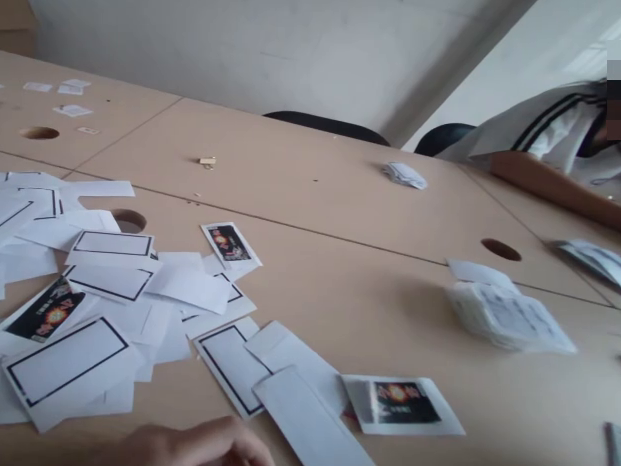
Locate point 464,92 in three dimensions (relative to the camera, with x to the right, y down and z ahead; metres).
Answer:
(1.181, -1.503, 2.852)

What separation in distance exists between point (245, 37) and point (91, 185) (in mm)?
1552

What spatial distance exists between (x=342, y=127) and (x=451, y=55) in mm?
1118

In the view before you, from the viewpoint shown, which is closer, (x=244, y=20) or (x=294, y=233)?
(x=294, y=233)

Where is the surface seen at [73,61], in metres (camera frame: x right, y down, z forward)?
(-1.107, -1.093, 1.143)

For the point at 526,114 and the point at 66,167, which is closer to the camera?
the point at 66,167

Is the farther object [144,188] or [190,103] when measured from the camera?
[190,103]

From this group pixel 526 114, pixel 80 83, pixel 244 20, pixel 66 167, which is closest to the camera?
pixel 66 167

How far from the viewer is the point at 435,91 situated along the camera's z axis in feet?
5.511

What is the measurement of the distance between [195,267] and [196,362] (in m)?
0.100

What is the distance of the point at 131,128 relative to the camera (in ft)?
1.496

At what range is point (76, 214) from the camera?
0.261m

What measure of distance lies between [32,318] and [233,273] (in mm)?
168

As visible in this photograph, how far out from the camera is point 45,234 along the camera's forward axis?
23.1 centimetres

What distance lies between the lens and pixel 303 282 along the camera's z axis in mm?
351

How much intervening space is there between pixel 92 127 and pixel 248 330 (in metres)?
0.459

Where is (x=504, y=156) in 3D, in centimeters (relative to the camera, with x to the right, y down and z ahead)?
(44.2, -25.2, 91.1)

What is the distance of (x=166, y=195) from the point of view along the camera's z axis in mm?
357

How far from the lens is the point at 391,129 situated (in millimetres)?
1842

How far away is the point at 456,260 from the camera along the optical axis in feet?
1.649

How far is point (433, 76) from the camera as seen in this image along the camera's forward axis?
161.7 centimetres

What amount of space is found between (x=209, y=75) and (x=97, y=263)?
5.410ft

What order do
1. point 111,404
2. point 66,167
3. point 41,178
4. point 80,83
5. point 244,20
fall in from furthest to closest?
point 244,20, point 80,83, point 66,167, point 41,178, point 111,404
